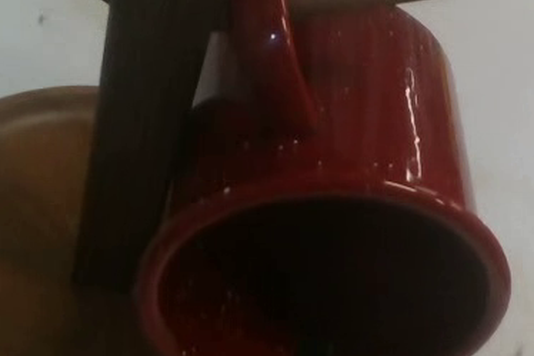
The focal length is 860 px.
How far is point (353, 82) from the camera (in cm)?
22.4
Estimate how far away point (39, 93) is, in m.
0.330
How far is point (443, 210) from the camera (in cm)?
20.9
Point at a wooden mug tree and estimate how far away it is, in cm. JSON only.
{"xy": [37, 192], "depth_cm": 31.1}
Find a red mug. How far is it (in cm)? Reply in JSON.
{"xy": [323, 223], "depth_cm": 29.9}
